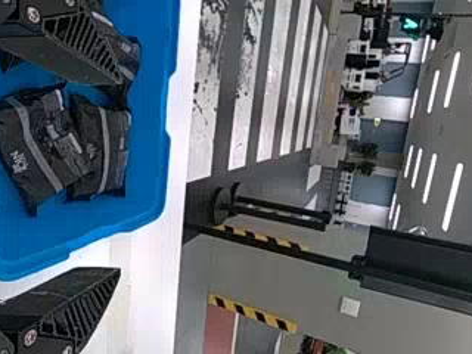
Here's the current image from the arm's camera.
| viewer distance to the black packet seen at (x=36, y=139) | 0.32 meters |
| the black packet seen at (x=36, y=139) est. width | 0.07 meters |
| true length of the black packet seen at (x=36, y=139) | 0.10 meters |
